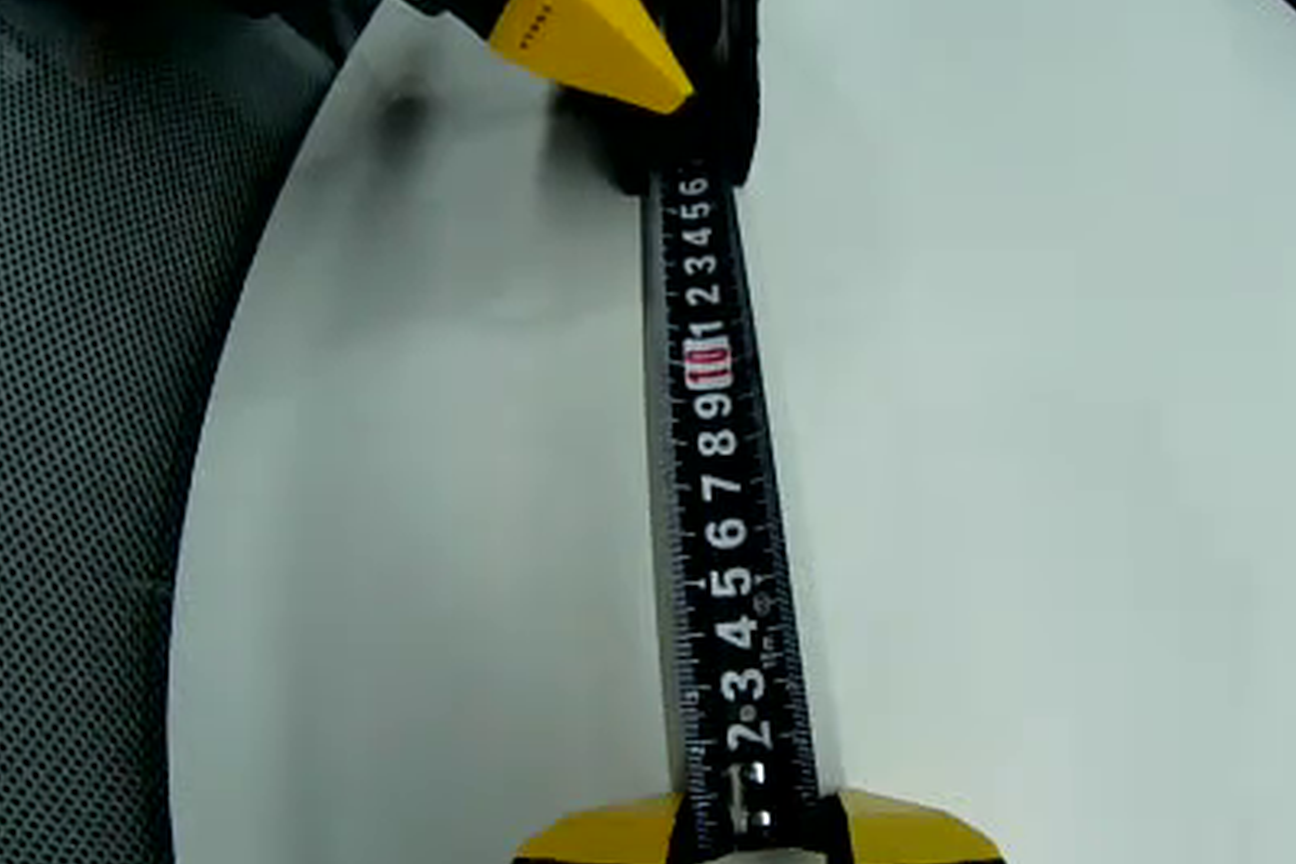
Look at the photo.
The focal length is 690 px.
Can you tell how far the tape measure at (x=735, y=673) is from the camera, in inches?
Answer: ~4.9 inches
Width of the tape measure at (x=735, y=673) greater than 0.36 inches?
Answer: Yes
